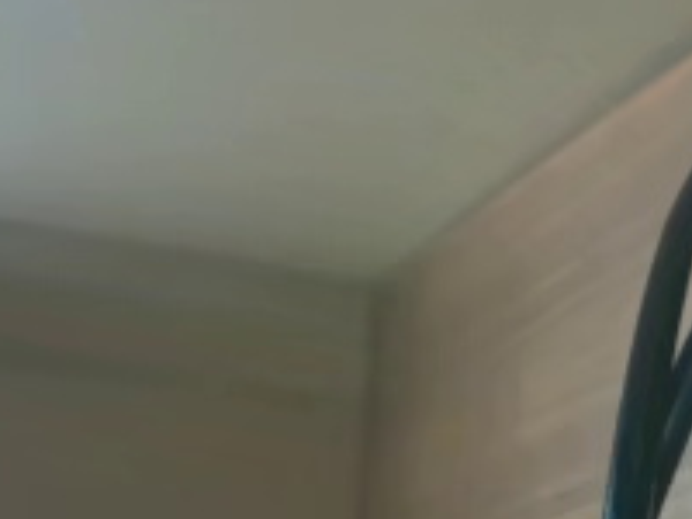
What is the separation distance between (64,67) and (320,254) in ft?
1.13

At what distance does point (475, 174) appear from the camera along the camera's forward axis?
84.2cm

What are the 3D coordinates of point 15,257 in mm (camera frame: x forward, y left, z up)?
(1002, 260, 3)

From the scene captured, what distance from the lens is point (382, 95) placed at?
740mm

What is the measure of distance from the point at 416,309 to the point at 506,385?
19.8 centimetres

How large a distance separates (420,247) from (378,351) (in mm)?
124

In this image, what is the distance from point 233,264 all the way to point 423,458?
0.26 m

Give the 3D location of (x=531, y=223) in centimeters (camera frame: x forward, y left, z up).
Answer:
(81.0, -13.6, 2.6)

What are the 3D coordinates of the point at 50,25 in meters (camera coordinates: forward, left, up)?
(0.683, 0.161, 0.133)

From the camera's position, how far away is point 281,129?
2.596 feet

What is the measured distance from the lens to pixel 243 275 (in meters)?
1.06

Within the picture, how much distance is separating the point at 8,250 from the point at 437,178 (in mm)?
368

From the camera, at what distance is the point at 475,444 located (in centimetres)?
83.5

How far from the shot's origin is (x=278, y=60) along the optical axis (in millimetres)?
705

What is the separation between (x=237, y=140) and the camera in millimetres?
812

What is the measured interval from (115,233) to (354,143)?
0.863 ft

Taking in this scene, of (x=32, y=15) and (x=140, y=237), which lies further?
(x=140, y=237)

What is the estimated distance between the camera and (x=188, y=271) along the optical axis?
1.05m

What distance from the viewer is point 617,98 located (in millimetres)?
711
